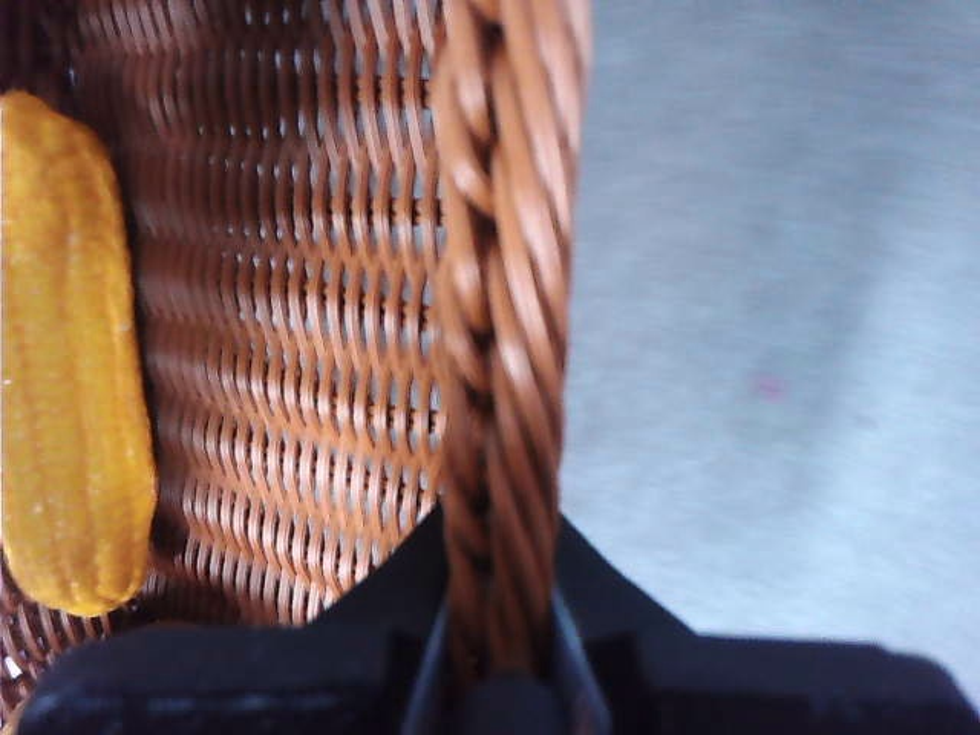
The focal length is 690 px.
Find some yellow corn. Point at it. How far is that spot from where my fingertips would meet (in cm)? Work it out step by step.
Where the fingertips would meet: pixel (501, 498), depth ≈ 13.4 cm
Yellow corn: pixel (80, 486), depth ≈ 19.7 cm
Ahead = object depth - fingertip depth = 19.7 - 13.4 = 6.3 cm
Right of the fingertips ≈ -12.0 cm
Down from the fingertips ≈ 0.8 cm
Total distance = sqrt(ahead^2 + right^2 + down^2) = sqrt(6.3^2 + (-12.0)^2 + 0.8^2) = 13.6 cm
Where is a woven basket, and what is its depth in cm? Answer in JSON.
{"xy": [352, 290], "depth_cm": 17.4}
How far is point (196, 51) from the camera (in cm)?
18.5
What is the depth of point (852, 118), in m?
0.251
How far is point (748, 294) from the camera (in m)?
0.270
